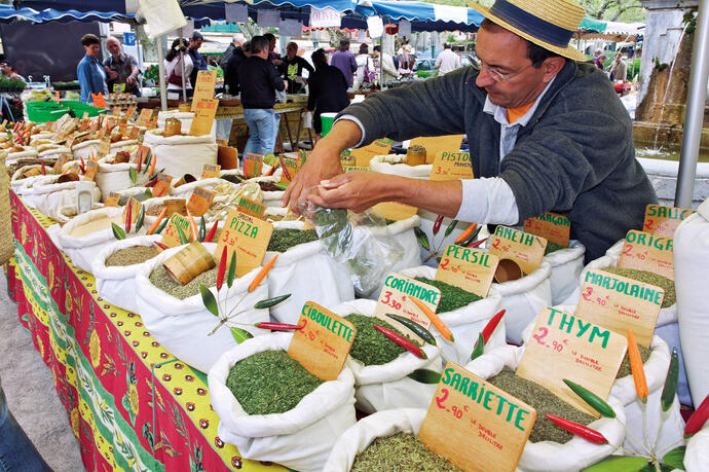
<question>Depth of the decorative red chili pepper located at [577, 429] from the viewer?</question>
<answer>1.40 meters</answer>
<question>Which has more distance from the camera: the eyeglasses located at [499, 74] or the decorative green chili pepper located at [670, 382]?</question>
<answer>The eyeglasses</answer>
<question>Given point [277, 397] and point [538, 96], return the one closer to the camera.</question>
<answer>Point [277, 397]</answer>
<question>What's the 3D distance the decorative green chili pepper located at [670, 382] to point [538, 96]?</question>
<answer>0.92 meters</answer>
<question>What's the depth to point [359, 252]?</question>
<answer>2.15 meters</answer>
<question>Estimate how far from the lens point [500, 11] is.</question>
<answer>2.00 meters</answer>
